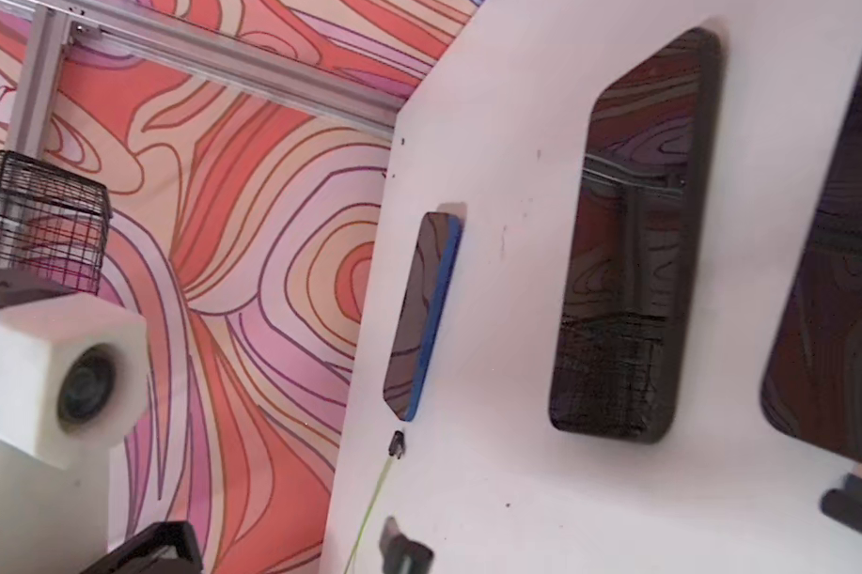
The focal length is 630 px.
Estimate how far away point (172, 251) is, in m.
0.700
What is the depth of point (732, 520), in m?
0.197
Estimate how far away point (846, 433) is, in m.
0.163
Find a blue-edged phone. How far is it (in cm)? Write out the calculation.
Location: (440, 228)
Opposite edges: (396, 414), (444, 213)
Apparent size = √((444 - 396)² + (414 - 213)²) = 207 px
Actual size ≈ 14.8 cm
Depth = focal length · actual size / apparent size = 630 · 14.8 / 207 = 45.0 cm
